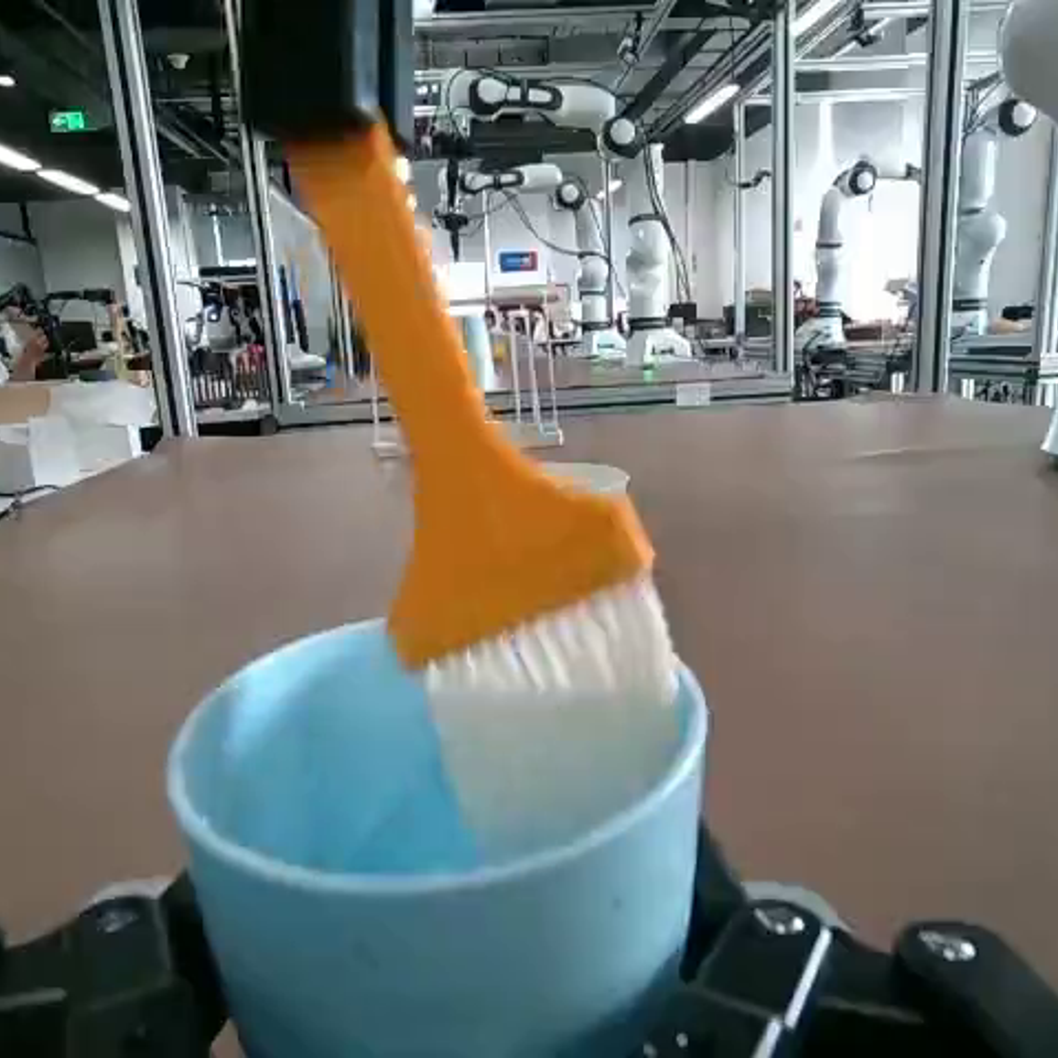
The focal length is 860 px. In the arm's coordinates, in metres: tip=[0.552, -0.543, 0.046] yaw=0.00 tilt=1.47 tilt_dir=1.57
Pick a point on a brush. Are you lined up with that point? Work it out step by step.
Brush: at (488, 439)
Where the gripper would land, going straight down: (478, 818)
Gap right in the image ≈ 0.009 m
Gap up in the image ≈ -0.032 m (measured parallel to the ground, though from here the point appears above the landing spot)
Image right, in the arm's axes = (cos(yaw), sin(yaw)) = (cos(0.00), sin(0.00)) = (1.000, 0.000)
Image up, in the arm's axes = (-sin(yaw), cos(yaw)) = (0.000, 1.000)
Move = gap right * image right + gap up * image up = 0.009 * (1.000, 0.000) + (-0.032) * (0.000, 1.000) = (0.009, -0.032) m
Target = tip + move = (0.552, -0.543) + (0.009, -0.032) = (0.561, -0.575) m
Distance to move = sqrt(0.009^2 + (-0.032)^2) = 0.033 m
Lined up (within 0.02 m)? 0.033 >= 0.02, so no
